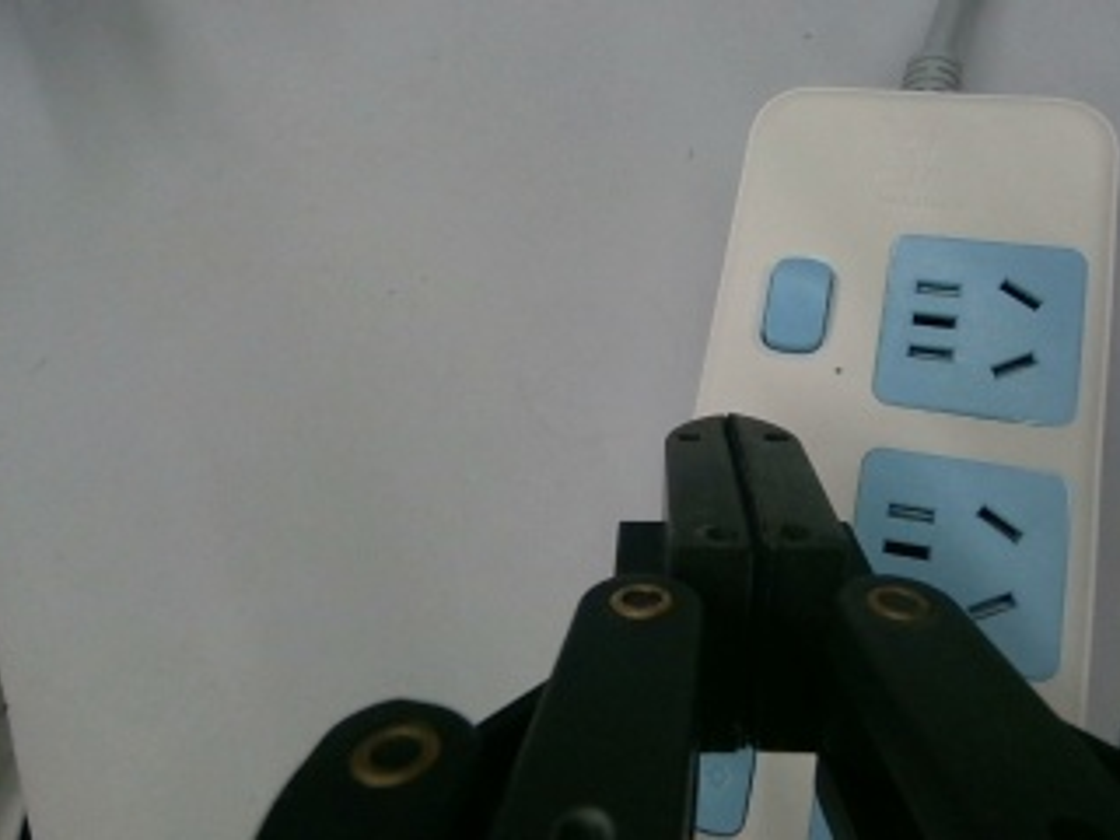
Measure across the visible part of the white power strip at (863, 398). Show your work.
Real span ≈ 6.9 cm
Opposite edges: (702, 390), (1104, 412)
Apparent span = √((1104 - 702)² + (412 - 390)²) = 403 px
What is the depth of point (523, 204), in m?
0.198
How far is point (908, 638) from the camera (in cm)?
6.2
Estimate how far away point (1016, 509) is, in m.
0.126
